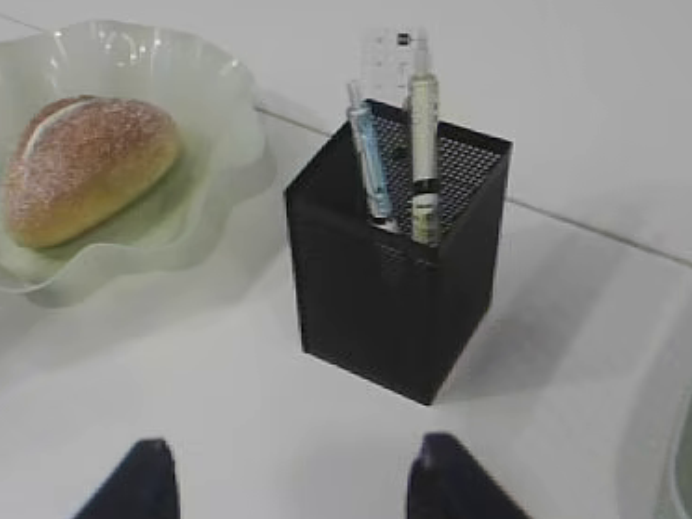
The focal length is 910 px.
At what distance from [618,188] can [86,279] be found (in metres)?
0.299

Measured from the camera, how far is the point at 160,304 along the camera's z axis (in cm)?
48.4

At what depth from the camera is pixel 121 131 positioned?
1.616ft

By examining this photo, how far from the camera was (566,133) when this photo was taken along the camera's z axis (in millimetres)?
562

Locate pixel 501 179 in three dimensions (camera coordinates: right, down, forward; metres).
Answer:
(0.067, -0.034, 0.397)

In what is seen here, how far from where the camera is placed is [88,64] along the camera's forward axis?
575mm

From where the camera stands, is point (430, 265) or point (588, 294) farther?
point (588, 294)

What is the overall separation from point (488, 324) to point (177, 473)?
0.557 ft

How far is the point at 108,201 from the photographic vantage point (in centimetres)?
49.8

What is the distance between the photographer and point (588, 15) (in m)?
0.645

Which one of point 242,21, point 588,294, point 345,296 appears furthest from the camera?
point 242,21

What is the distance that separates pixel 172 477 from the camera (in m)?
0.107

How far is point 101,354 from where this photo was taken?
0.462 meters

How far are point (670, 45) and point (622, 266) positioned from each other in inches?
8.11

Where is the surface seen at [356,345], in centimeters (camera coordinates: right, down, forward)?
(0.5, 4.0, 42.8)

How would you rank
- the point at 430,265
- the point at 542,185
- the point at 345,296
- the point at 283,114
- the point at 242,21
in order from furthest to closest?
the point at 242,21 > the point at 283,114 > the point at 542,185 > the point at 345,296 > the point at 430,265

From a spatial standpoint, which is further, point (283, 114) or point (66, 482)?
point (283, 114)

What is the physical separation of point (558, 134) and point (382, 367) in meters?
0.214

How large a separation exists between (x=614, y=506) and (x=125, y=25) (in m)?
0.403

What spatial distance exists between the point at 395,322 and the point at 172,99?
0.822ft

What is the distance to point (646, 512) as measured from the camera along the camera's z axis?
0.391 metres

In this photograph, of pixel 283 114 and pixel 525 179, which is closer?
pixel 525 179

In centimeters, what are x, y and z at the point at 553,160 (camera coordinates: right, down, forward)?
(12.1, -5.8, 54.6)
